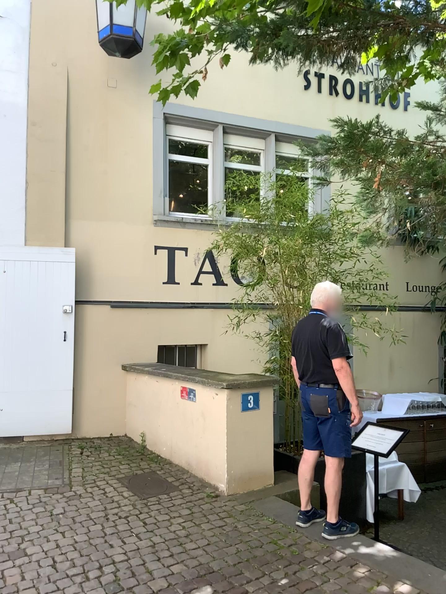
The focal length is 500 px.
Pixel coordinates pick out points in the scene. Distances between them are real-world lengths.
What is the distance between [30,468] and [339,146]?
4040 mm

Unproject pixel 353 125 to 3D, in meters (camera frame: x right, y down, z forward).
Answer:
(0.57, -0.75, 2.20)

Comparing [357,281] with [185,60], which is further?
[357,281]

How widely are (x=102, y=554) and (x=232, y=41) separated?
387 centimetres

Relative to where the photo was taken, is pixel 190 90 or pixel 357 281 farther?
pixel 357 281

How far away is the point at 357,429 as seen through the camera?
3.49m

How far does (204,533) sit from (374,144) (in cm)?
272

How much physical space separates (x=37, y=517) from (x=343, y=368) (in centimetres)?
248

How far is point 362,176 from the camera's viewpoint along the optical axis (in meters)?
2.39

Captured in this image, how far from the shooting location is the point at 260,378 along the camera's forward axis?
14.8 ft

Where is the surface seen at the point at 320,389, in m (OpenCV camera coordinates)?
(0.67, 0.65, 3.42)

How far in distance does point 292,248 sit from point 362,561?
278cm

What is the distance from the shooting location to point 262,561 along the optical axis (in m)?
3.02

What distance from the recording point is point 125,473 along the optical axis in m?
4.58

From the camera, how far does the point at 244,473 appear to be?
169 inches

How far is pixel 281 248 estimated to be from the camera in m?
4.92

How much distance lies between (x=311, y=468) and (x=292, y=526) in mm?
422

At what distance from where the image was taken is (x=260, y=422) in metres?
4.41

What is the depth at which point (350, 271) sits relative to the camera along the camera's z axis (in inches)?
194

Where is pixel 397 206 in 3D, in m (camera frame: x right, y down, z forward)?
(0.86, -0.44, 2.46)
